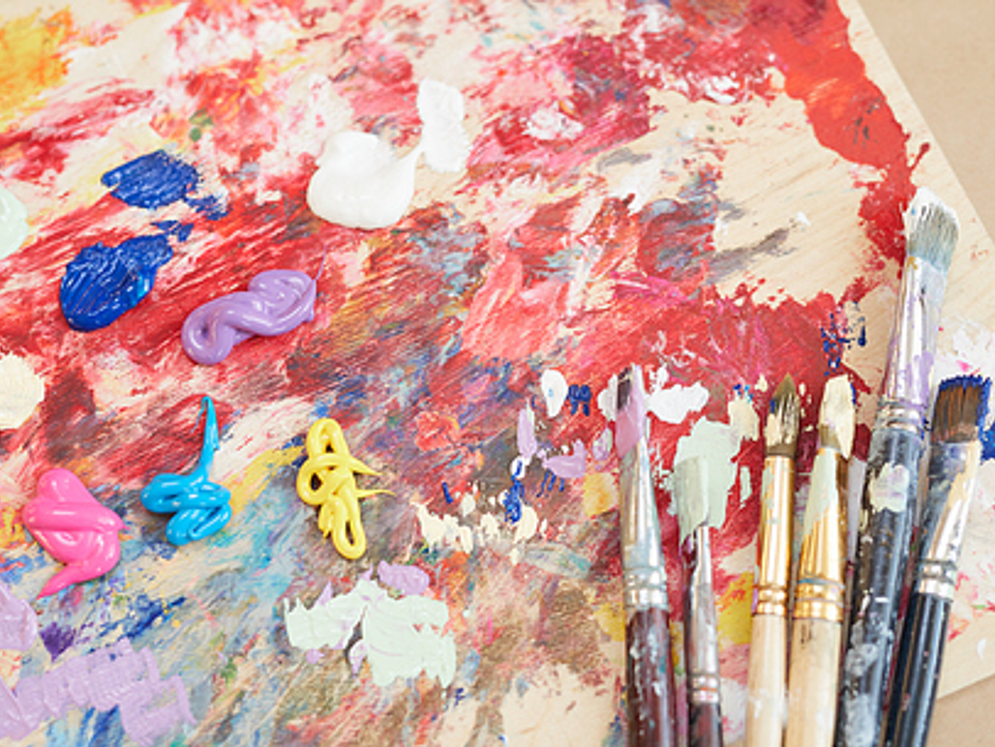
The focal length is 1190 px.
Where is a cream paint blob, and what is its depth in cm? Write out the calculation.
Position in the image: (381, 633)
Edge pixels: (285, 611), (454, 650)
Apparent size = √((454 − 285)² + (650 − 611)²) = 173 px
Actual size ≈ 5.3 cm
Distance = focal length × actual size ÷ apparent size = 1190 × 5.3 ÷ 173 = 36.5 cm
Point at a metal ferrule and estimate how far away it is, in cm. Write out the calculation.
Position in the image: (702, 620)
Edge pixels: (697, 527), (704, 701)
Apparent size = √((704 − 697)² + (701 − 527)²) = 174 px
Actual size ≈ 5.1 cm
Distance = focal length × actual size ÷ apparent size = 1190 × 5.1 ÷ 174 = 34.9 cm
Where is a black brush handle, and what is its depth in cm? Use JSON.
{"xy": [653, 713], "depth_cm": 33.6}
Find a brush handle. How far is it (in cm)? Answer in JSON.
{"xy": [765, 716], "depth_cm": 33.0}
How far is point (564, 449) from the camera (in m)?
0.386
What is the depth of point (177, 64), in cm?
44.9
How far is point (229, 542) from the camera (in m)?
0.376
